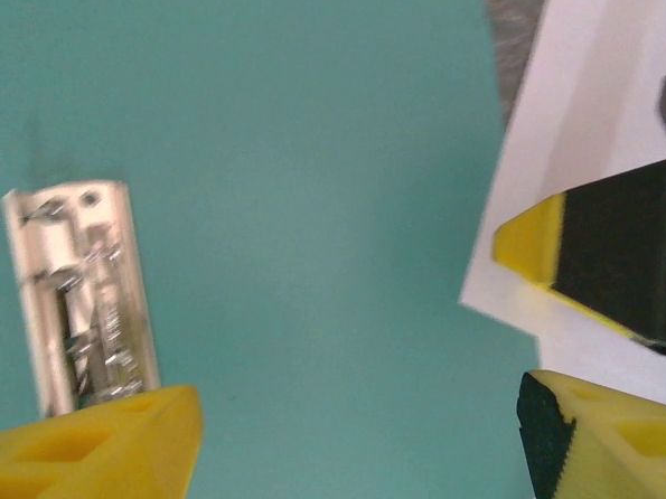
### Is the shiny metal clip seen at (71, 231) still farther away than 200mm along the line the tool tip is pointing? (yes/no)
No

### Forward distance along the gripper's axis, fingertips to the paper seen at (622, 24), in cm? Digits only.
27.1

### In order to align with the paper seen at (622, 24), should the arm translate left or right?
right

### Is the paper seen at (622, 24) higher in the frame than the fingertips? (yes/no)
Yes

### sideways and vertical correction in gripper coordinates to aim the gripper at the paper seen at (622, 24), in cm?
18.4 to the right / 7.0 up

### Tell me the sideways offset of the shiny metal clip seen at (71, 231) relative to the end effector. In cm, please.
10.3 to the left

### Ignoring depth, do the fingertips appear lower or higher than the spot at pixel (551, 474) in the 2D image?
Higher

